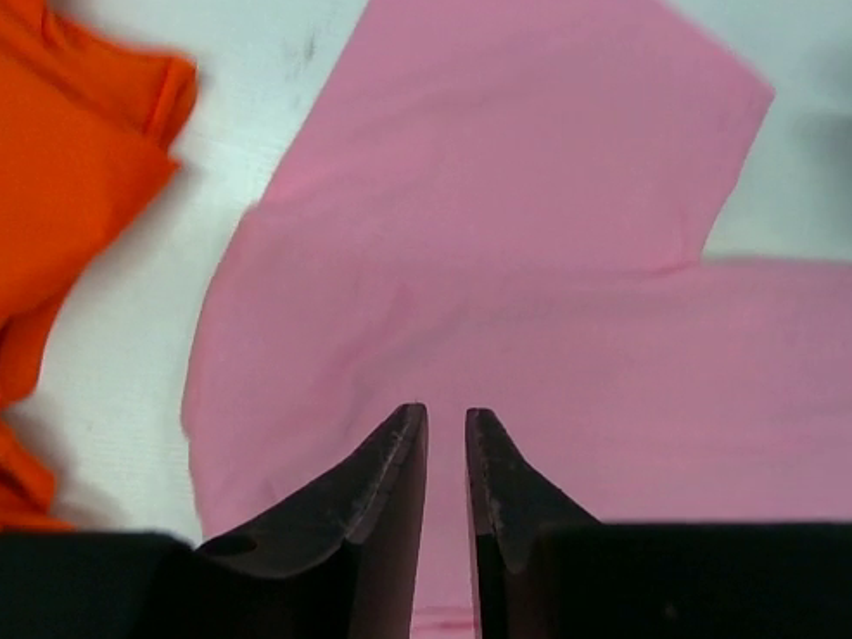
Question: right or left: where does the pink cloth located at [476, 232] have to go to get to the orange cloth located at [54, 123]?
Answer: Left.

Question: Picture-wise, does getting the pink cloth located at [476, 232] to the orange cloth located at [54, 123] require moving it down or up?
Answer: Up.

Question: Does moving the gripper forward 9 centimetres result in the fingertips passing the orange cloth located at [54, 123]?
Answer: No.

